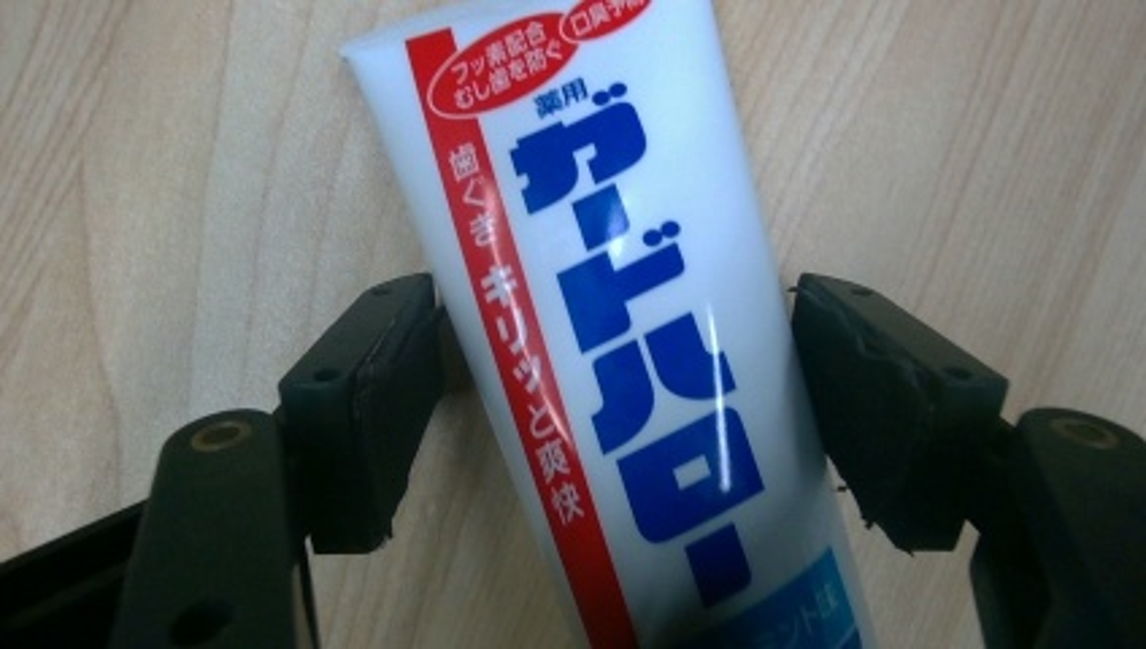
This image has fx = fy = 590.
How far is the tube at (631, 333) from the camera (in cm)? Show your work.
Real span: about 4.4 cm
Opposite edges: (473, 374), (782, 295)
Span in the image = sqrt((782 - 473)^2 + (374 - 295)^2) = 319 px
Depth = focal length * real span / span in the image = 590 * 4.4 / 319 = 8.1 cm
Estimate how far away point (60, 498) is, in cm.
10.6
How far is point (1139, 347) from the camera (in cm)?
10.6
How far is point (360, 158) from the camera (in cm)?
10.4
